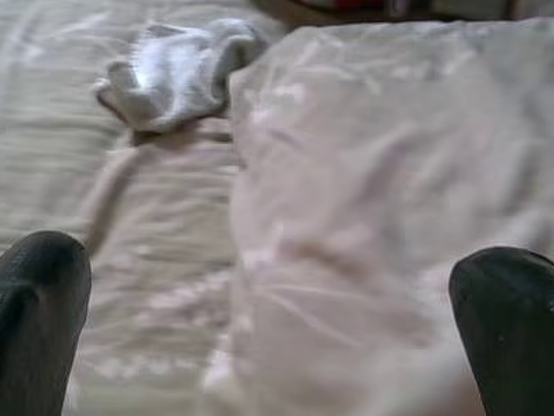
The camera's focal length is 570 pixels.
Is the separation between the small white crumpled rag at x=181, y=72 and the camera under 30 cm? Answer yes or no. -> No
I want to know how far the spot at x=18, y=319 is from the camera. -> About 6.7 cm.
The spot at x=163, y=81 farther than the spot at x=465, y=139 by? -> 17.4 cm behind.
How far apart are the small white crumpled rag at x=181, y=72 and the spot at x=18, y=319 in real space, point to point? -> roughly 51.3 cm
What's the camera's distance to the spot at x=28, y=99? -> That's 54.2 cm.
